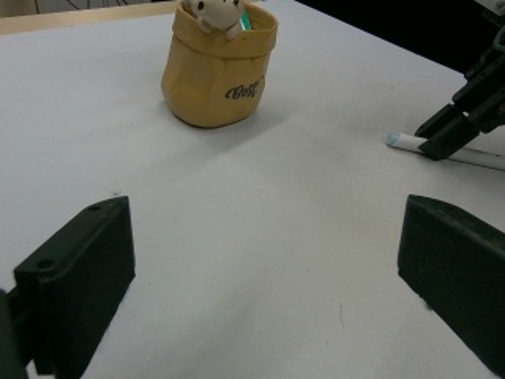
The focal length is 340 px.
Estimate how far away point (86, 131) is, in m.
0.248
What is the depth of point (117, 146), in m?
0.243
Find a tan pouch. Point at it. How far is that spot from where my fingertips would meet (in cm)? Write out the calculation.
Where the fingertips would meet: pixel (268, 212), depth ~ 11.4 cm
Tan pouch: pixel (213, 82), depth ~ 24.7 cm
Forward = object depth - fingertip depth = 24.7 - 11.4 = 13.3 cm
Right of the fingertips ~ -2.8 cm
Down from the fingertips ~ -8.5 cm
Distance = sqrt(forward**2 + right**2 + down**2) = sqrt(13.3**2 + (-2.8)**2 + (-8.5)**2) = 16.0 cm
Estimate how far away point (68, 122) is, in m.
0.252
